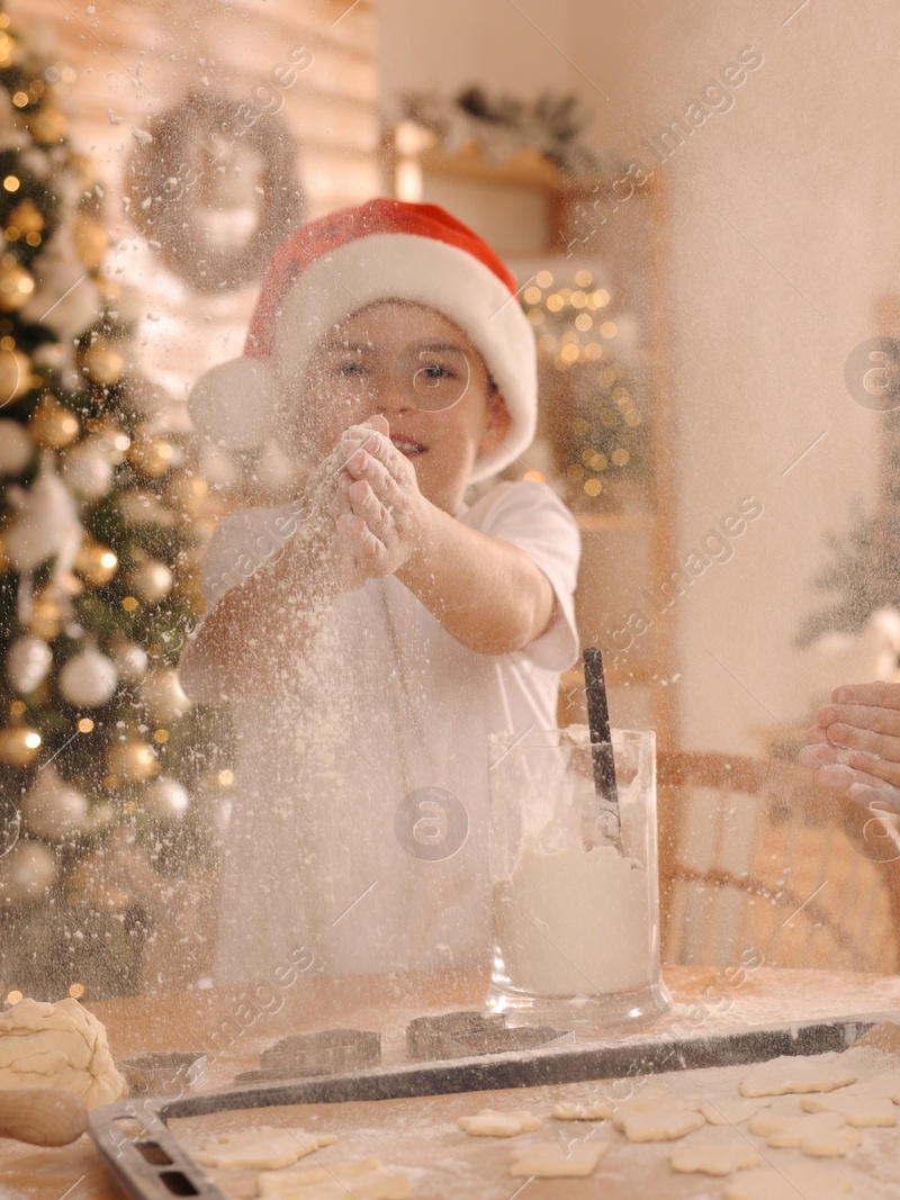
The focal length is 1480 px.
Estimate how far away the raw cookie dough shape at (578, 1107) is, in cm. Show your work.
Edges: (551, 1112), (614, 1107)
Real size across the view ≈ 3.0 cm
Size in the image = √((614 − 551)² + (1112 − 1107)²) = 63 px
Distance from the camera = focal length × real size ÷ size in the image = 1480 × 3.0 ÷ 63 = 70.5 cm
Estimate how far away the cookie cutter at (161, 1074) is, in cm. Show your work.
Edges: (117, 1064), (203, 1057)
Real size across the view ≈ 4.5 cm
Size in the image = √((203 − 117)² + (1064 − 1057)²) = 86 px
Distance from the camera = focal length × real size ÷ size in the image = 1480 × 4.5 ÷ 86 = 77.4 cm
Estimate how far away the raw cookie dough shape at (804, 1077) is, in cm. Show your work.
Edges: (739, 1083), (857, 1074)
Real size across the view ≈ 5.9 cm
Size in the image = √((857 − 739)² + (1083 − 1074)²) = 118 px
Distance from the camera = focal length × real size ÷ size in the image = 1480 × 5.9 ÷ 118 = 74.0 cm
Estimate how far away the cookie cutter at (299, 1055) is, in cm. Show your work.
Edges: (235, 1077), (381, 1057)
Real size across the view ≈ 7.7 cm
Size in the image = √((381 − 235)² + (1077 − 1057)²) = 147 px
Distance from the camera = focal length × real size ÷ size in the image = 1480 × 7.7 ÷ 147 = 77.5 cm
